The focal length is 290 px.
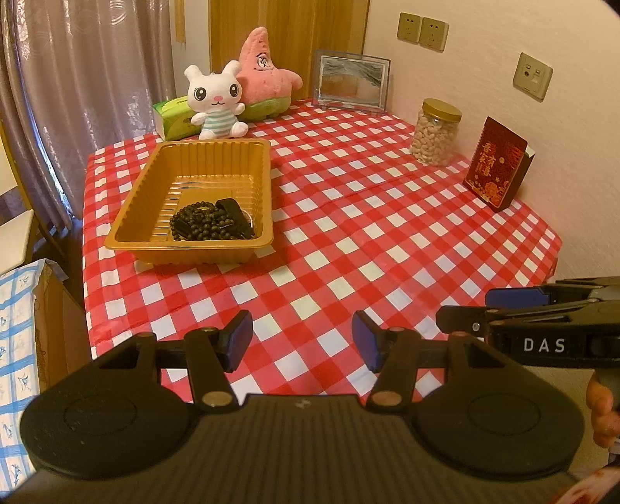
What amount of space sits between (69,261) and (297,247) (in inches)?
59.13

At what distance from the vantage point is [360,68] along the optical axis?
70.3cm

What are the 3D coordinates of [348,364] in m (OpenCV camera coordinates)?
(0.049, 0.128, 0.289)

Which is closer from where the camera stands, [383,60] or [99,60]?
[383,60]

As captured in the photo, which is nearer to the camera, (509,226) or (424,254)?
(424,254)

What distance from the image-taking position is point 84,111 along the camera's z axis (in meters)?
1.029

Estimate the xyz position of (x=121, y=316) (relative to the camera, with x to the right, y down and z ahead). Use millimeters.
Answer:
(-224, 88, 298)

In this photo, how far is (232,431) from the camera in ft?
0.158

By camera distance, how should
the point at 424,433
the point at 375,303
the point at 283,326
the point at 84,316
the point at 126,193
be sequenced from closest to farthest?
1. the point at 424,433
2. the point at 283,326
3. the point at 375,303
4. the point at 126,193
5. the point at 84,316

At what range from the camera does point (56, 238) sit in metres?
1.284

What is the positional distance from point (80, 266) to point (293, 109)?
1326 mm

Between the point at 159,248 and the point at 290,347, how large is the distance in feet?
0.613

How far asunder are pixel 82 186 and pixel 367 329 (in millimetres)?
1774

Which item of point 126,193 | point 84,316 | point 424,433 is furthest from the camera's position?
point 84,316

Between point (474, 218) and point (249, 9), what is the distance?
71.4 centimetres

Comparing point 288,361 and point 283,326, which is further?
point 283,326

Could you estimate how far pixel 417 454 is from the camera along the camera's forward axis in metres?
0.040

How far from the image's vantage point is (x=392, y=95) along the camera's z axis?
77.8cm

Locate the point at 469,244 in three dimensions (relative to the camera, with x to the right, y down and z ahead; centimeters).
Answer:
(27.9, -0.1, 42.7)

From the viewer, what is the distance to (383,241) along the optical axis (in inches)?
16.56

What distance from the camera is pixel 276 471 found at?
0.128 ft

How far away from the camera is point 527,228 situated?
1.540ft
